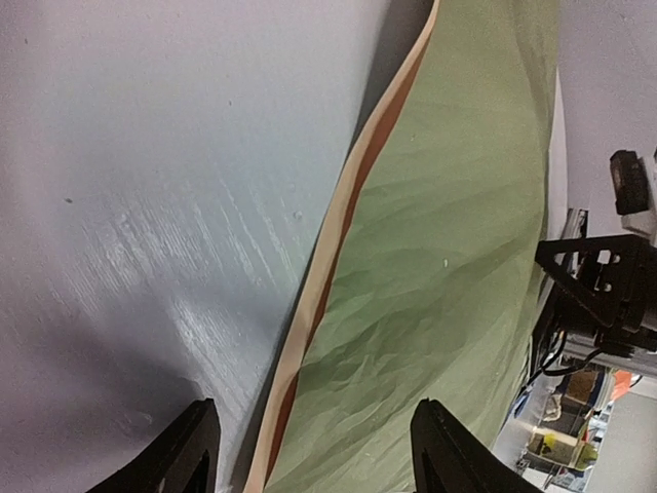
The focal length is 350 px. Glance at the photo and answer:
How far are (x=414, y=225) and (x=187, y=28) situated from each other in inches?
4.41

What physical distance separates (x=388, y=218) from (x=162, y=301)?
0.282 feet

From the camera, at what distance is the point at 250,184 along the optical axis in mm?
94

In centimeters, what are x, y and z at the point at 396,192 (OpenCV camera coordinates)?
(3.0, -1.8, 13.1)

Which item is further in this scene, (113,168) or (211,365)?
(211,365)

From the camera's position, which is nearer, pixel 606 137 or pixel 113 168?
pixel 113 168

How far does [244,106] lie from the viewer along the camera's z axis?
0.288ft

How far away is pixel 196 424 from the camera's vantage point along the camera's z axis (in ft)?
0.26

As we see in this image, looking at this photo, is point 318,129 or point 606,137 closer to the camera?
point 318,129

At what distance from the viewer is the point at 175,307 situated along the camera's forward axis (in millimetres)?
84

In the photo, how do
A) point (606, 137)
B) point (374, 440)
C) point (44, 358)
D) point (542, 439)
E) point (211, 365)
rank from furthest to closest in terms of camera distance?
point (542, 439) → point (606, 137) → point (374, 440) → point (211, 365) → point (44, 358)

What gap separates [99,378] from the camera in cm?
7.2

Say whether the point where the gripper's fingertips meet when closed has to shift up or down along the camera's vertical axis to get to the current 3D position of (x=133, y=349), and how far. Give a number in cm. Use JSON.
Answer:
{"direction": "up", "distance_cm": 2.4}

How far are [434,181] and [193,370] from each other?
12.2 cm

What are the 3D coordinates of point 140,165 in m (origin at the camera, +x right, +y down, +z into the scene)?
(-0.042, -0.017, 0.073)

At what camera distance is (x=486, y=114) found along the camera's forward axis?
0.562 feet

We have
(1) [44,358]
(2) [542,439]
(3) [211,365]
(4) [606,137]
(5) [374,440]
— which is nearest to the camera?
(1) [44,358]

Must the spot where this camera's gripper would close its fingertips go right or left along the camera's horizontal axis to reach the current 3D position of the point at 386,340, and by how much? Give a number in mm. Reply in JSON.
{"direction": "right", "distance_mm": 27}

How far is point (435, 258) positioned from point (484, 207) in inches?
2.09

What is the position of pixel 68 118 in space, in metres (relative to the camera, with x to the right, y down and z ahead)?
(-0.055, -0.027, 0.060)

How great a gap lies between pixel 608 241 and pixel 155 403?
0.27 m

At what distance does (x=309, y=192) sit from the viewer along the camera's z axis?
10.8cm

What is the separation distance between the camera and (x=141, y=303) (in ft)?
0.26

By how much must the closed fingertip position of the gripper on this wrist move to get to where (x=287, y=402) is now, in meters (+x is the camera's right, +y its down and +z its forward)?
(-0.011, 0.003, 0.016)

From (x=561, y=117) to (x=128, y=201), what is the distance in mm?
501

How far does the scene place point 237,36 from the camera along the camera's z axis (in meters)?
0.08

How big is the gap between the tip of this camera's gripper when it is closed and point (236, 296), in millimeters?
43
